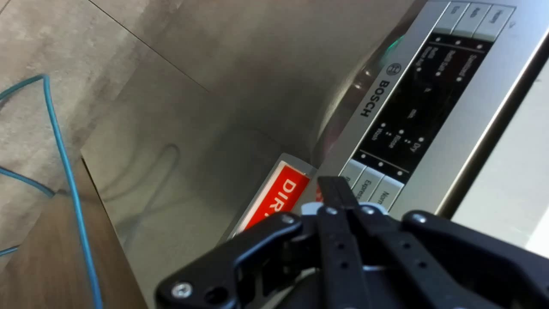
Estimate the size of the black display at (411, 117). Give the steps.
Actual size: about 12.1 cm
Edges: (378, 170), (461, 38)
Size in the image = sqrt((461 - 378)^2 + (170 - 38)^2) = 156 px
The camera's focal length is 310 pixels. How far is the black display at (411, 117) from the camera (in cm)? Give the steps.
Distance = focal length * actual size / size in the image = 310 * 12.1 / 156 = 24.0 cm
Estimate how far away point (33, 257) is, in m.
0.638
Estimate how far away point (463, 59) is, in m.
0.234
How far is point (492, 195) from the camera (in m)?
0.193
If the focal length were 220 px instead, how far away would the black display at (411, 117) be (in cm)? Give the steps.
Distance = focal length * actual size / size in the image = 220 * 12.1 / 156 = 17.1 cm
